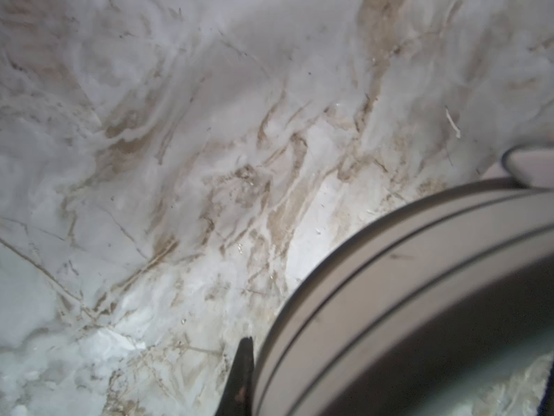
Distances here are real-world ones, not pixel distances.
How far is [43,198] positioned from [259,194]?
0.450 feet

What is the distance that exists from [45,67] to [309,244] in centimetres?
18.3

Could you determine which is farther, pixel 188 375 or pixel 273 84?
pixel 188 375

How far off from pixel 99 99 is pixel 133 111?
0.020m

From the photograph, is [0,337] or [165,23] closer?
[165,23]

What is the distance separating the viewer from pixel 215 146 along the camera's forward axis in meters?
0.141

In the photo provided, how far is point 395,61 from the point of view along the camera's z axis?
13.9cm

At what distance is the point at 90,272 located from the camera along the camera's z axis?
14.9cm

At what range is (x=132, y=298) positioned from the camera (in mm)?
153

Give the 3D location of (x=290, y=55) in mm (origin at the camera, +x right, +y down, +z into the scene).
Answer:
(7, -79, 136)

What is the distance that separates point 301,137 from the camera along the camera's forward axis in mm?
142

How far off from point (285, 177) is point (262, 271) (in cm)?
5.9

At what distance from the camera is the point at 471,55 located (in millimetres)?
141

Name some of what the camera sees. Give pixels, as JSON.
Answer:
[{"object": "headband", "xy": [423, 270]}]

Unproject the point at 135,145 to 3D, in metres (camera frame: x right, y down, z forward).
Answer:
(-0.086, -0.035, 0.139)

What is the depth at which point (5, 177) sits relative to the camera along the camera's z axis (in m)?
0.138

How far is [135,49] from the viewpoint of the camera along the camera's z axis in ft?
0.430
